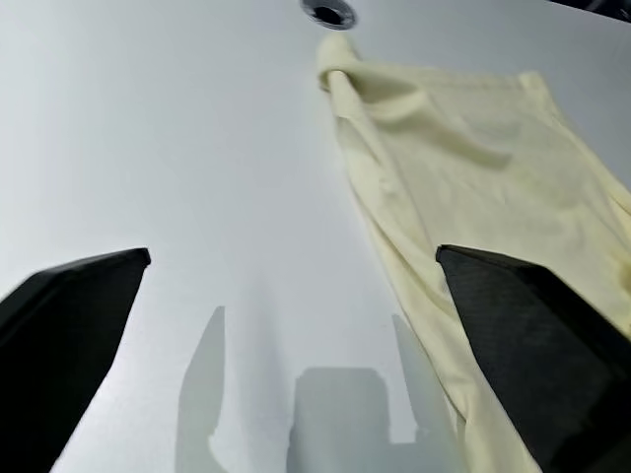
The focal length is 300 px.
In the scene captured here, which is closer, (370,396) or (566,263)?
(370,396)

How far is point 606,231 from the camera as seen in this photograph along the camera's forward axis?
0.26 meters

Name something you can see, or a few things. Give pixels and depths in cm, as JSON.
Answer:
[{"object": "shirt", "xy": [472, 168], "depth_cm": 25.6}]

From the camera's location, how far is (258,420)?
0.15 m

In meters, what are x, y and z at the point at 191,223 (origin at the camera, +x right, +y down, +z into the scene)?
(-0.078, -0.017, 0.182)

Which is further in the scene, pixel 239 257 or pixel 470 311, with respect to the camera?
pixel 239 257

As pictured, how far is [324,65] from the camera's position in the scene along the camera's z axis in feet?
0.84

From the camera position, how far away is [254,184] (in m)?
0.20

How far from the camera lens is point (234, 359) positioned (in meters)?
0.15

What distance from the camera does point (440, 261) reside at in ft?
0.33

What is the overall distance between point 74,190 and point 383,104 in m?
0.23

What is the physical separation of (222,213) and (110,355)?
12.1 centimetres

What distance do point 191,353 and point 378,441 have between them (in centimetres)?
10.5

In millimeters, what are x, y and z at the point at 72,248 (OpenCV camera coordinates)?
(-132, -1, 160)

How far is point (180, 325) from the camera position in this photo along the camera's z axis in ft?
0.51

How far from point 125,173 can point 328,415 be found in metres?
0.18

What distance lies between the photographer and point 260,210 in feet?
0.65

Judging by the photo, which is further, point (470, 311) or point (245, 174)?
point (245, 174)
